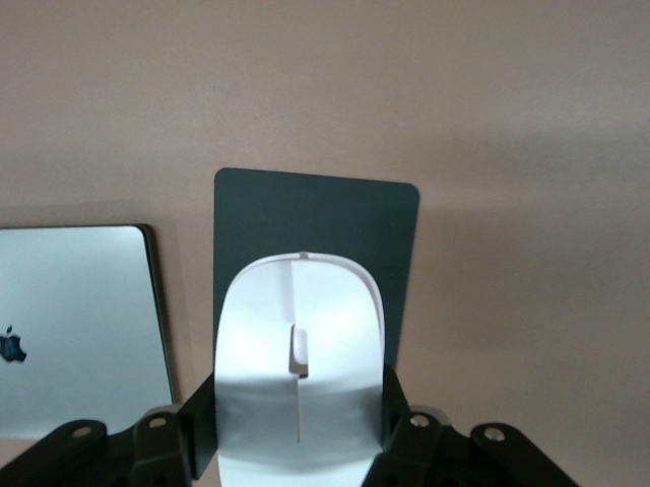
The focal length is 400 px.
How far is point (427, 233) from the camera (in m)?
0.311
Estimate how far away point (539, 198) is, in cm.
29.6
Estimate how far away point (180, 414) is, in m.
0.124
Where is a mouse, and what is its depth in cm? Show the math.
Position in the image: (299, 355)
Edge pixels: (214, 369), (382, 369)
Apparent span = 382 - 214 = 168 px
Real span: about 5.7 cm
Distance from the camera = focal length * real span / apparent span = 400 * 5.7 / 168 = 13.6 cm
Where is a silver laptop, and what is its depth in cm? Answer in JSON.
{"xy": [82, 350], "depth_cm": 35.9}
